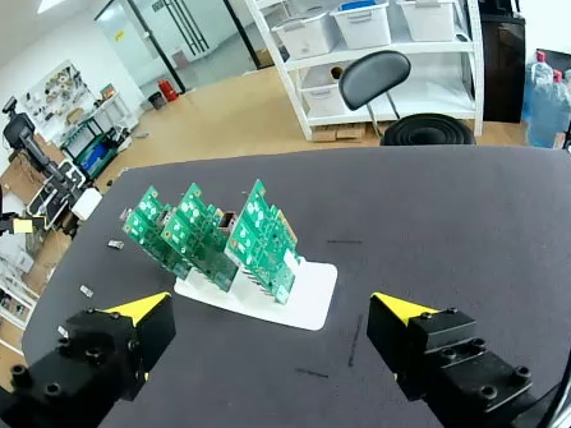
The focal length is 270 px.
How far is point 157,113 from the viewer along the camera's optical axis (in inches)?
156.58

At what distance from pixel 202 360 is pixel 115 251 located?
0.364 metres

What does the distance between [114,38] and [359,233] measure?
5048 millimetres

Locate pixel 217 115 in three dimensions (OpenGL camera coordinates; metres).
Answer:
(-0.738, 1.072, -2.747)

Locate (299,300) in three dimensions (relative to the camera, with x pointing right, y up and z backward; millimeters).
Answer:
(15, -95, -285)

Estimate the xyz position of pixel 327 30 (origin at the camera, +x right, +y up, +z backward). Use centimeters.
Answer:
(22.4, 95.3, -115.4)

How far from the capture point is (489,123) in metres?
1.225

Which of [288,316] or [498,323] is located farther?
[288,316]

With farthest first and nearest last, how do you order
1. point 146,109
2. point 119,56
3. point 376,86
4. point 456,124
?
1. point 146,109
2. point 119,56
3. point 376,86
4. point 456,124

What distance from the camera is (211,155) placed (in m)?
2.186

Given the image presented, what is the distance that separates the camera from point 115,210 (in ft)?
2.056

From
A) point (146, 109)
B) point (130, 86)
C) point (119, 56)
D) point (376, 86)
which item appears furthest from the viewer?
point (146, 109)

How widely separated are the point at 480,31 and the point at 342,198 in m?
1.255

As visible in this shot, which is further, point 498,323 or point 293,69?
point 293,69

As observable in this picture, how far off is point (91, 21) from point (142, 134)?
98.68 inches

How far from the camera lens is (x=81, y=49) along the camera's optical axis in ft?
9.238

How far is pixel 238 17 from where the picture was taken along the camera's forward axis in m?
2.684

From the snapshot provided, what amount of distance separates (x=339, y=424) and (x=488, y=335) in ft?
0.532

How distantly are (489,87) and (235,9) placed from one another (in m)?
2.980

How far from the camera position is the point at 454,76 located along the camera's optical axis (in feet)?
4.487

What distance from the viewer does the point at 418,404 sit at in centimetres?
17.3

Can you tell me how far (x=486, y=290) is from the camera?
210mm

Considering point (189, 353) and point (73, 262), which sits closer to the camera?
point (189, 353)
